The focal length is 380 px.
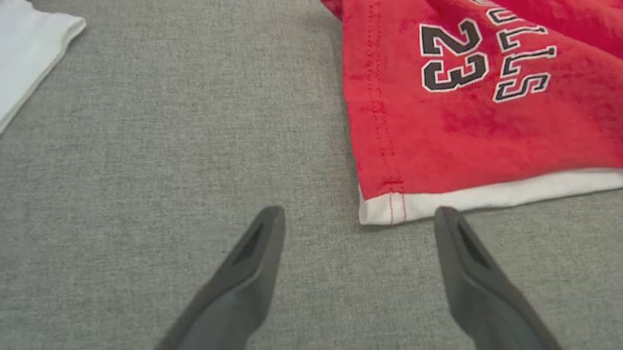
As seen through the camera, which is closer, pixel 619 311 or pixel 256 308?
pixel 256 308

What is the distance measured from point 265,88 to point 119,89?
0.214 feet

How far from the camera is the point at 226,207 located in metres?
0.155

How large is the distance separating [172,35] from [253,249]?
15.3cm

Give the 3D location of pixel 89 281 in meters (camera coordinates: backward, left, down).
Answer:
(-0.139, 0.079, 0.038)

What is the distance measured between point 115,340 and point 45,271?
0.036 metres

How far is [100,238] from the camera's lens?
0.146 m

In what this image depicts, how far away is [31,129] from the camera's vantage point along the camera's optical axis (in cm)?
16.6

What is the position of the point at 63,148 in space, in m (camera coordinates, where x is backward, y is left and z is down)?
(-0.163, 0.101, -0.011)

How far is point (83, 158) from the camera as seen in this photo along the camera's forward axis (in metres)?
0.161

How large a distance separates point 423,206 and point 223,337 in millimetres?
105

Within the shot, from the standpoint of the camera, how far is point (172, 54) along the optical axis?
0.635 ft

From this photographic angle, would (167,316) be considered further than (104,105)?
No

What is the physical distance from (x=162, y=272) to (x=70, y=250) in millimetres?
35

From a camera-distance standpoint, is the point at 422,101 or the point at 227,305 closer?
the point at 227,305

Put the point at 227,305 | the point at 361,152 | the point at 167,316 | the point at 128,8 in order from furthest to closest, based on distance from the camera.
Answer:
the point at 128,8 → the point at 361,152 → the point at 167,316 → the point at 227,305

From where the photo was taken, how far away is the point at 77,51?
19.1cm

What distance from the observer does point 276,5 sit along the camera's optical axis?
22.0cm

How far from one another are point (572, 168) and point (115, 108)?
20.8 centimetres

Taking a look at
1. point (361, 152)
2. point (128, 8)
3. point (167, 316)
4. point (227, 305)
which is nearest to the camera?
point (227, 305)

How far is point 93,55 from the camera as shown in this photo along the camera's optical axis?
19.0 cm

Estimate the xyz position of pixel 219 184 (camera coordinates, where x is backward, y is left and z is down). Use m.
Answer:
(-0.159, 0.037, 0.004)

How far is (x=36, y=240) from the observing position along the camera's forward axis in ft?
0.472
